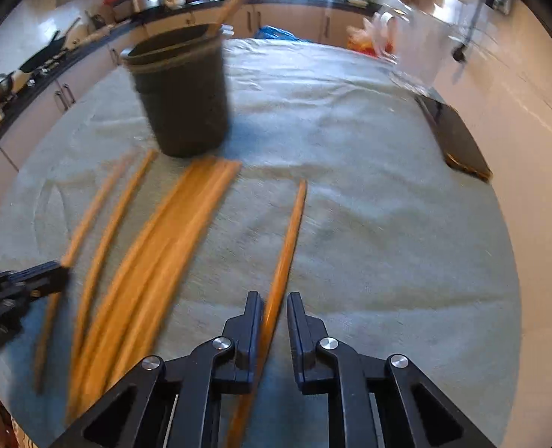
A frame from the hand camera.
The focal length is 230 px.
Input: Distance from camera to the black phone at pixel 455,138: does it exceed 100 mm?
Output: Yes
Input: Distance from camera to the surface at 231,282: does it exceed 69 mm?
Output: Yes
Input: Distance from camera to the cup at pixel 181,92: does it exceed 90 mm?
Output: Yes
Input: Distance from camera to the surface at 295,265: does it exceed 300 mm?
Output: No
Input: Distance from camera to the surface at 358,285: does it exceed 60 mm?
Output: Yes
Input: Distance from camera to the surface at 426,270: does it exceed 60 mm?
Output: Yes
